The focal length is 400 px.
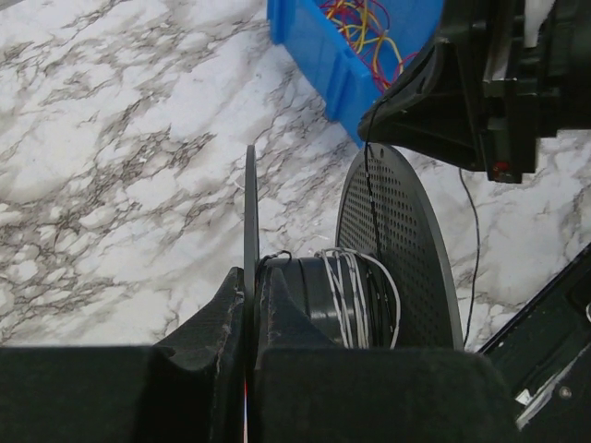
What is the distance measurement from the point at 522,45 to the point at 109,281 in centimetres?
40.8

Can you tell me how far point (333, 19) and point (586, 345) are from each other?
0.49m

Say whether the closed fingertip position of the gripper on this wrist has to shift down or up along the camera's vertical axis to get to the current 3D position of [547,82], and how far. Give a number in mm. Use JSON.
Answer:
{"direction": "up", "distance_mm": 73}

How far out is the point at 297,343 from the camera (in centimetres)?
7.8

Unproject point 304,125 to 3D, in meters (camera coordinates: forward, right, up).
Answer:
(0.502, 0.010, 0.120)

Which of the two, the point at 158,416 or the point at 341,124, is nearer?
the point at 158,416

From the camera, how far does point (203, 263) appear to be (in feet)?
1.41

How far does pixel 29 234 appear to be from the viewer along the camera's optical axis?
16.58 inches

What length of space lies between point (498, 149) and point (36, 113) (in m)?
0.51

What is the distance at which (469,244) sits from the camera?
0.47 metres

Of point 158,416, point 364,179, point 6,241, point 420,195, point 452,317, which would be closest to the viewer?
point 158,416

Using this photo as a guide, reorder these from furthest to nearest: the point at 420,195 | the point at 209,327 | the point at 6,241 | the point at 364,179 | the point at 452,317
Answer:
the point at 6,241 > the point at 364,179 > the point at 420,195 > the point at 452,317 > the point at 209,327

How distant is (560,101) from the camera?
6.23 inches

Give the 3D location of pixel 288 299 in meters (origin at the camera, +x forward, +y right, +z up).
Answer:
(0.107, -0.002, -0.021)

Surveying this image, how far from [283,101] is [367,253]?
360 mm

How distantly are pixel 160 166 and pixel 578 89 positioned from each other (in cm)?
40.8

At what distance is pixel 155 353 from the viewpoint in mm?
34

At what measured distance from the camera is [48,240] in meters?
0.42

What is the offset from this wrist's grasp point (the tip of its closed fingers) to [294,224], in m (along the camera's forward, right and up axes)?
(0.308, 0.012, 0.017)

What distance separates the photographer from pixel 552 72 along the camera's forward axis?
0.15 metres

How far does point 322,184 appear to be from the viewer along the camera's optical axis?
18.79 inches

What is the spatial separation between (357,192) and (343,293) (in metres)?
0.06

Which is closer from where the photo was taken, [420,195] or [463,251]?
[420,195]

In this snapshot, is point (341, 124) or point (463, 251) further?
point (341, 124)

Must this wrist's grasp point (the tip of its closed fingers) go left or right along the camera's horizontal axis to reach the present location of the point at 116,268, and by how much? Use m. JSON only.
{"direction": "left", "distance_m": 0.178}

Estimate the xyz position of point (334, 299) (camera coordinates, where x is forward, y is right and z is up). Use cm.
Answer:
(17.3, 1.7, -3.4)

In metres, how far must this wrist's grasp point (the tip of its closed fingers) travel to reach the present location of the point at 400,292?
0.06
